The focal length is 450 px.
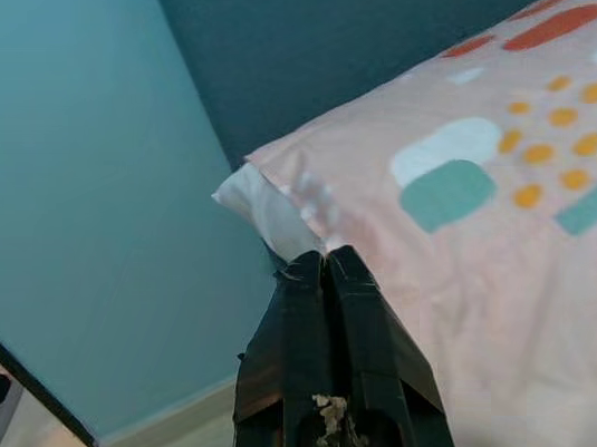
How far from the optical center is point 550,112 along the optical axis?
0.254m

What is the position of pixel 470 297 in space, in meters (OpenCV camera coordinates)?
(0.081, 0.035, 0.219)

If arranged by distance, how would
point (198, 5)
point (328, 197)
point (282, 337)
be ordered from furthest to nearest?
point (198, 5) > point (328, 197) > point (282, 337)

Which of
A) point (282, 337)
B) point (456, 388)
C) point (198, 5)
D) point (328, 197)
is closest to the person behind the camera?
point (282, 337)

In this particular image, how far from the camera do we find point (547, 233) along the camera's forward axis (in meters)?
0.219

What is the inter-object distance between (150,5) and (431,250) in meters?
0.453

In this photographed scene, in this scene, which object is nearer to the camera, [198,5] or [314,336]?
[314,336]

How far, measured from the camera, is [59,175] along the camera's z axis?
0.574 meters

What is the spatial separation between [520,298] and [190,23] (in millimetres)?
406

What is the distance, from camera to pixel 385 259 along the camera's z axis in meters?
0.244

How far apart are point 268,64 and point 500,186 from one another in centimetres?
34.2

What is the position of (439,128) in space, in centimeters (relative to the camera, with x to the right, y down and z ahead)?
(8.6, -5.8, 28.1)

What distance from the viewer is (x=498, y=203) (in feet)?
0.762

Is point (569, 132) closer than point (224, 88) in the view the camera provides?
Yes

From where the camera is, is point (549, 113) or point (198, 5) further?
point (198, 5)

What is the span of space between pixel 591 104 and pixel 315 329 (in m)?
0.244

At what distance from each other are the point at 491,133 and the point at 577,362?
0.413 ft

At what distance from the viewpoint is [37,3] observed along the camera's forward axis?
474mm

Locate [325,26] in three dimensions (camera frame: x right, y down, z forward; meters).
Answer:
(0.030, -0.223, 0.507)

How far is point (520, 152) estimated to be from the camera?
0.802ft

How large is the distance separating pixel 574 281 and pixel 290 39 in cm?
39.5

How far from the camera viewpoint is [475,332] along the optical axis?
0.707 ft

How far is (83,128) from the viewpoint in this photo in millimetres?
553
